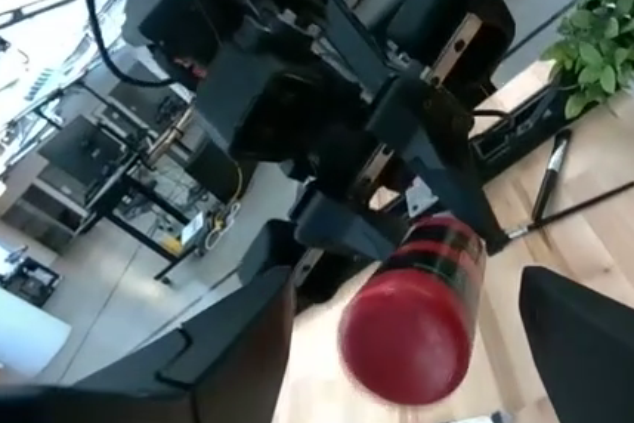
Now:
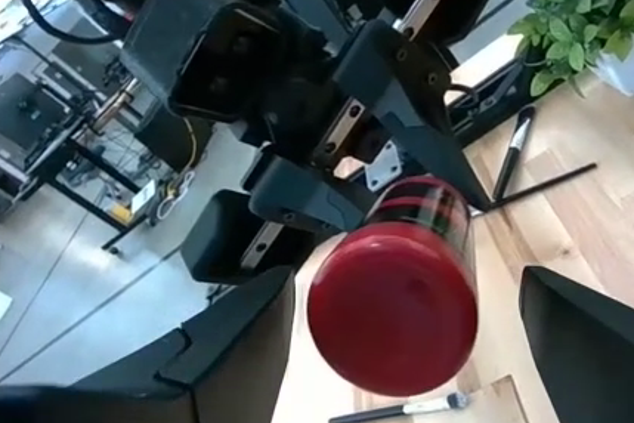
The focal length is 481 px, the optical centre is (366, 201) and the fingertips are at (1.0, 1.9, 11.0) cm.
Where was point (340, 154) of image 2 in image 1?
[375, 187]
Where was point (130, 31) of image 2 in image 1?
[198, 91]
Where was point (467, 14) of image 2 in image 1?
[489, 60]
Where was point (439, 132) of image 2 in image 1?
[461, 171]
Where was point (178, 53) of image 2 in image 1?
[237, 113]
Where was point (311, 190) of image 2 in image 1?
[348, 221]
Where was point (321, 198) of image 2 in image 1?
[357, 230]
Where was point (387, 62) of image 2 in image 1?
[414, 113]
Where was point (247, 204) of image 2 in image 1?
[293, 233]
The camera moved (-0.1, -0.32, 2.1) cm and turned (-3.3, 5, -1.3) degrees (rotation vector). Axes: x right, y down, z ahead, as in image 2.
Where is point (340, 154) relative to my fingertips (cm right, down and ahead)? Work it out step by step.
Same point in image 1: (375, 187)
Lens distortion: small
Without the rotation = (375, 187) rotated by (3.3, -5, 1.3) degrees = (334, 159)
Shift in x = 334 - 340 = -6 px, too small to triangulate
Depth ≈ 22.5 cm
Right of the camera = (x - centre x) · depth / focal length = (340 - 366) · 22.5 / 481 = -1.2 cm
Down from the camera = (y - centre y) · depth / focal length = (154 - 201) · 22.5 / 481 = -2.2 cm
From the fingertips = (right, down, depth) - fingertips = (-1.2, -2.2, 22.5) - (1.0, 1.9, 11.0) = (-2.2, -4.1, 11.5) cm
Between the fingers? no
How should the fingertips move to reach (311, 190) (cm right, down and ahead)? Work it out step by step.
Same point in image 1: (348, 221)
Lens distortion: small
Without the rotation = (348, 221) rotated by (3.3, -5, 1.3) degrees = (306, 192)
Shift in x = 306 - 311 = -5 px, too small to triangulate
Depth ≈ 19.9 cm
Right of the camera = (x - centre x) · depth / focal length = (311 - 366) · 19.9 / 481 = -2.3 cm
Down from the camera = (y - centre y) · depth / focal length = (190 - 201) · 19.9 / 481 = -0.5 cm
From the fingertips = (right, down, depth) - fingertips = (-2.3, -0.5, 19.9) - (1.0, 1.9, 11.0) = (-3.3, -2.4, 8.9) cm
Between the fingers? no
